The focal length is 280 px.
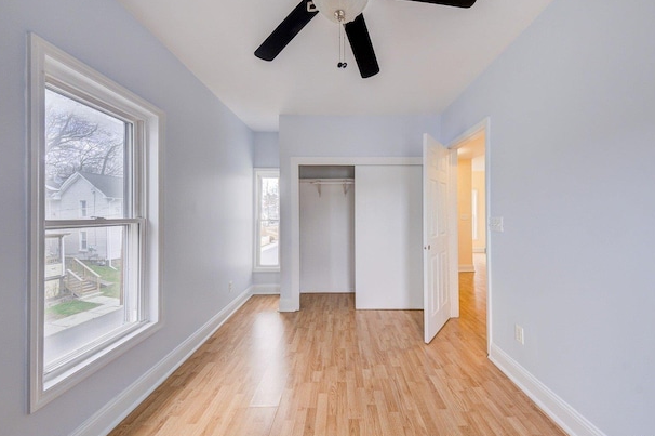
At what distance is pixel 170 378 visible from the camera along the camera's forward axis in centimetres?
221

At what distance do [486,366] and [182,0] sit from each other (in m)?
3.44

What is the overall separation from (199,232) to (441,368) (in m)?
2.51

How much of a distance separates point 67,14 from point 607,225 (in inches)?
115

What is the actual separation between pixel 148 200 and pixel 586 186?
2.81 meters

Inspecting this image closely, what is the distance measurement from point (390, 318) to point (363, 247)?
3.07 feet

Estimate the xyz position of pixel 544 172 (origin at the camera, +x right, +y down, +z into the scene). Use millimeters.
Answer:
(1427, -300, 1820)

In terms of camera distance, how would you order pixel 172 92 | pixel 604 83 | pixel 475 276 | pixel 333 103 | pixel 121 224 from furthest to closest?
pixel 475 276
pixel 333 103
pixel 172 92
pixel 121 224
pixel 604 83

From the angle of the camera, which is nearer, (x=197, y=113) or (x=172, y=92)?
(x=172, y=92)

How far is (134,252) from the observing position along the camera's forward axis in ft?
6.70

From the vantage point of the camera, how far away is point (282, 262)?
3656 millimetres

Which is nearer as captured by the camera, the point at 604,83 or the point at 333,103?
the point at 604,83

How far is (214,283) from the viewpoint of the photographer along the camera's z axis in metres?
3.14

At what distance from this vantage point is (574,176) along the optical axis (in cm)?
159

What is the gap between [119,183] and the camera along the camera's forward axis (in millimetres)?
1944

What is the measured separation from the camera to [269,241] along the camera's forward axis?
15.2ft

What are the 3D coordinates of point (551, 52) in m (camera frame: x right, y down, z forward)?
(1.41, -1.04, 1.72)

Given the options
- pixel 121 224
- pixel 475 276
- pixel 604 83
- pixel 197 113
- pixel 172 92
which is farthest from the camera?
pixel 475 276

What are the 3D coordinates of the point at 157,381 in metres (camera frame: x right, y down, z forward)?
(-1.25, 1.20, 2.10)

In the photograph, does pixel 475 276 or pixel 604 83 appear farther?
pixel 475 276

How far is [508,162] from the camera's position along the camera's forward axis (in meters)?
2.20

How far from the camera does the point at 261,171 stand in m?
4.54

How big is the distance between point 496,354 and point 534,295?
73 centimetres
